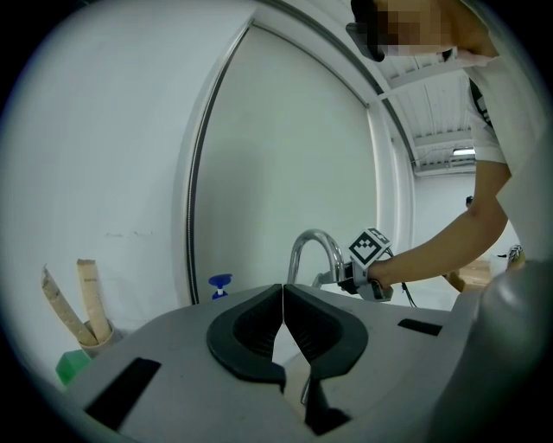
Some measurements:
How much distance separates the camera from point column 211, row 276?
390 mm from the camera.
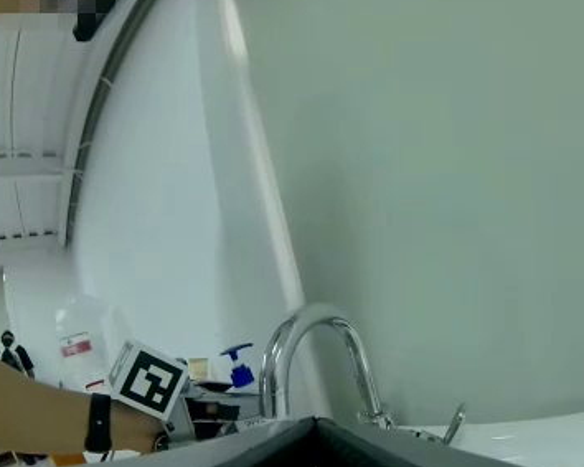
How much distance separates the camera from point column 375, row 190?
473 mm from the camera.
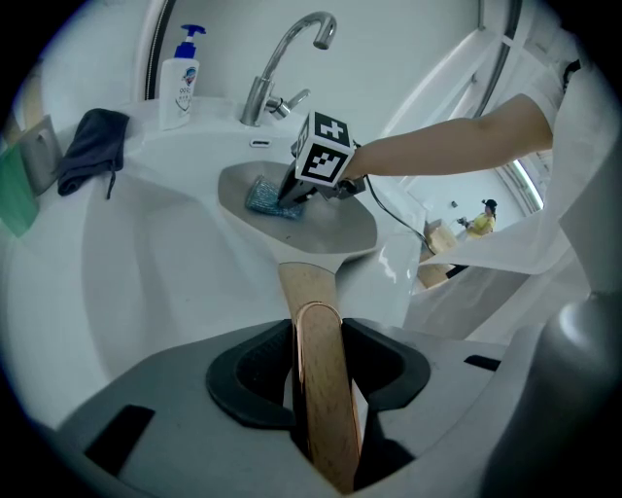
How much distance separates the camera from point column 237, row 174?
264 mm from the camera.
